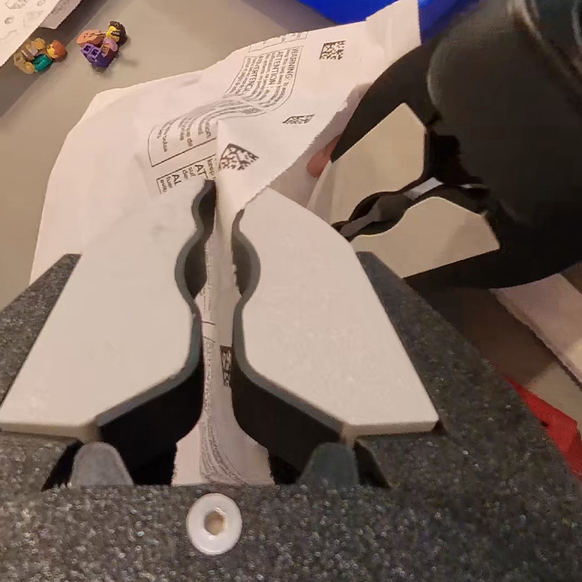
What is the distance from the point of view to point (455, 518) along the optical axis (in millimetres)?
59

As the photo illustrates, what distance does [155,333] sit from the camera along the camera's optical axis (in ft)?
0.251

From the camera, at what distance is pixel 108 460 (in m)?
0.060

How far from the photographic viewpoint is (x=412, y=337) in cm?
8.3

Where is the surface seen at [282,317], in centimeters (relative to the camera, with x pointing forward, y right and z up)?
(8.3, -0.2, -0.4)

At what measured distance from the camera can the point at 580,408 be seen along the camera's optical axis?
0.763 ft

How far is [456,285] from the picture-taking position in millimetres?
187

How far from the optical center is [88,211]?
173 mm

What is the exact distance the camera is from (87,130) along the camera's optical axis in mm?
190

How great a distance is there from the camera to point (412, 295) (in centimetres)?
9.1
